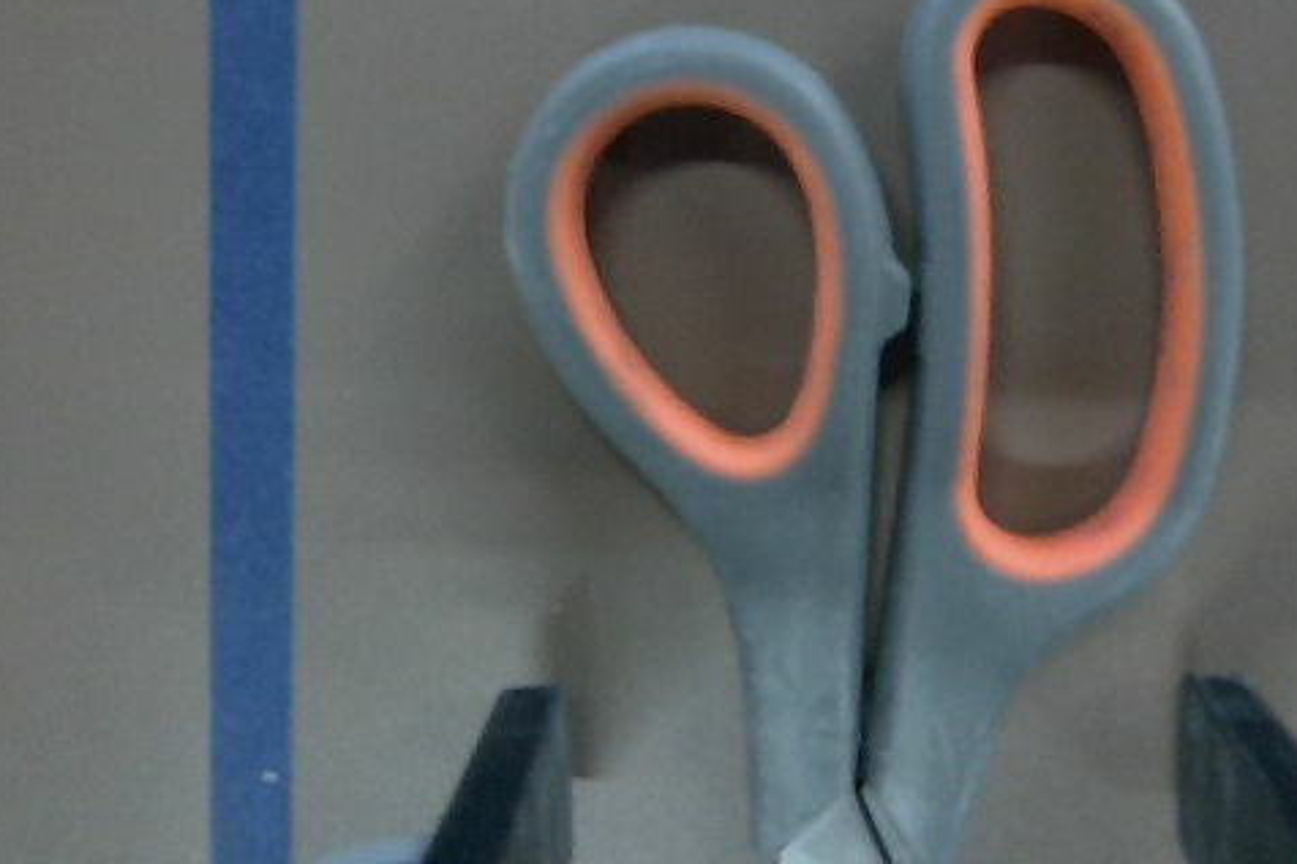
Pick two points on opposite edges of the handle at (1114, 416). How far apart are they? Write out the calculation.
Real size ≈ 3.6 cm
Edge pixels: (913, 406), (1224, 422)
Size in pixels = sqrt((1224 - 913)^2 + (422 - 406)^2) = 311 px
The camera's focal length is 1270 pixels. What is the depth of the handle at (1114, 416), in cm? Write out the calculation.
Distance from the camera = focal length * real size / size in pixels = 1270 * 3.6 / 311 = 14.7 cm
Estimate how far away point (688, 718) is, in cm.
15.3
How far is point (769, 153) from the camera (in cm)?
14.3
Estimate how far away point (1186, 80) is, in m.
0.141
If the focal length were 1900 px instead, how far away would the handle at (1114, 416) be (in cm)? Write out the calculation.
Distance from the camera = focal length * real size / size in pixels = 1900 * 3.6 / 311 = 22.0 cm
